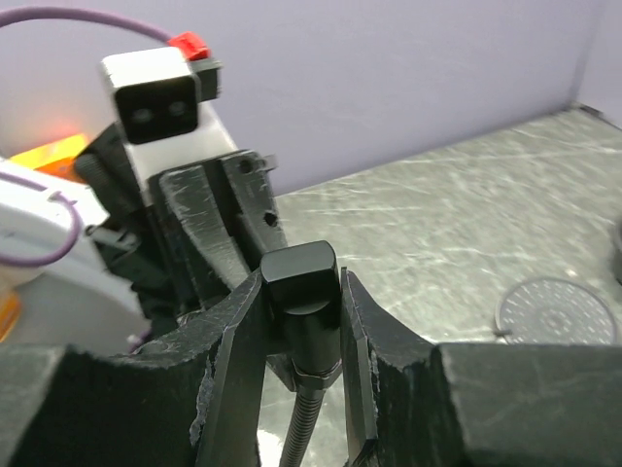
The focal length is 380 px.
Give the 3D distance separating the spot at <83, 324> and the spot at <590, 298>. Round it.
Approximately 26 inches.
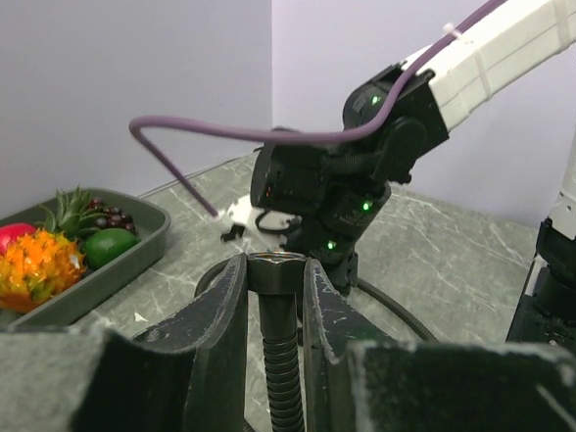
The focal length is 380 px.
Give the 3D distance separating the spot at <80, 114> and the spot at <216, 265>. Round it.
Approximately 15 inches.
